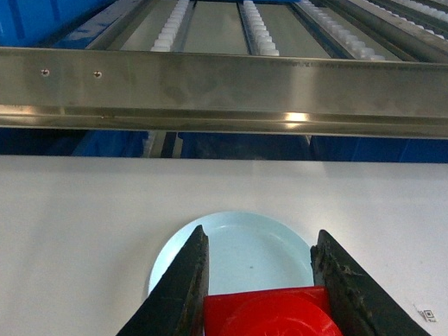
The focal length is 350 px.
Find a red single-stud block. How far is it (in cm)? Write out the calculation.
Location: (271, 325)
Opposite edges: (205, 323), (334, 323)
Span in pixels = 334 - 205 = 129 px
Real span ≈ 2.8 cm
Depth = focal length × real span / span in pixels = 350 × 2.8 / 129 = 7.6 cm
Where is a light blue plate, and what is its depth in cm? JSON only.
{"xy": [255, 254], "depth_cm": 39.9}
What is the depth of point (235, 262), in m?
0.39
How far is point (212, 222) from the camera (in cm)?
41.4
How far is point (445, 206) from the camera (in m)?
0.48
